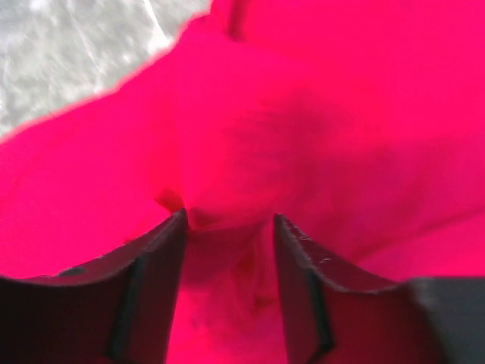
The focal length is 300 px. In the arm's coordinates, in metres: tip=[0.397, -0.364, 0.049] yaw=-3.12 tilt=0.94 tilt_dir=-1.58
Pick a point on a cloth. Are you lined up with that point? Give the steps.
Cloth: pixel (332, 114)
Spot straight below the gripper: (229, 217)
Offset right in the picture ≈ 0.059 m
Offset up in the picture ≈ 0.060 m
Picture right, in the arm's axes = (cos(yaw), sin(yaw)) = (cos(-3.12), sin(-3.12)) = (-1.000, -0.022)
Picture up, in the arm's axes = (-sin(yaw), cos(yaw)) = (0.022, -1.000)
Move = offset right × picture right + offset up × picture up = 0.059 × (-1.000, -0.022) + 0.060 × (0.022, -1.000) = (-0.058, -0.061) m
Target = tip + move = (0.397, -0.364) + (-0.058, -0.061) = (0.339, -0.425) m
Length of the move = √((-0.058)² + (-0.061)²) = 0.084 m
Lined up (within 0.02 m)? 0.084 ≥ 0.02, so no
